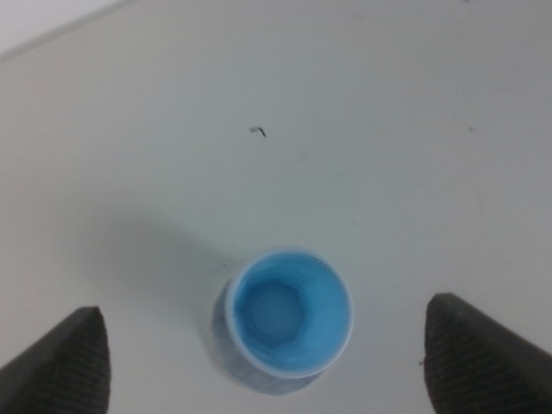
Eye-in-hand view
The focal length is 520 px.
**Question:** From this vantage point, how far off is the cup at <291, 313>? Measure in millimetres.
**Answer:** Estimated at 375 mm.

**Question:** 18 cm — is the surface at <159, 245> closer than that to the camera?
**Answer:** No.

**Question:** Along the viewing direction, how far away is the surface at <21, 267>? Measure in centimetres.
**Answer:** The camera is 35.1 cm from the surface at <21, 267>.

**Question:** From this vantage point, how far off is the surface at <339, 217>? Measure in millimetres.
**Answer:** Somewhere near 410 mm.

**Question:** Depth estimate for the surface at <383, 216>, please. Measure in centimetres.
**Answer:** Roughly 41.5 cm.

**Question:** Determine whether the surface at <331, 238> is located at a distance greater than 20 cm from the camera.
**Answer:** Yes.

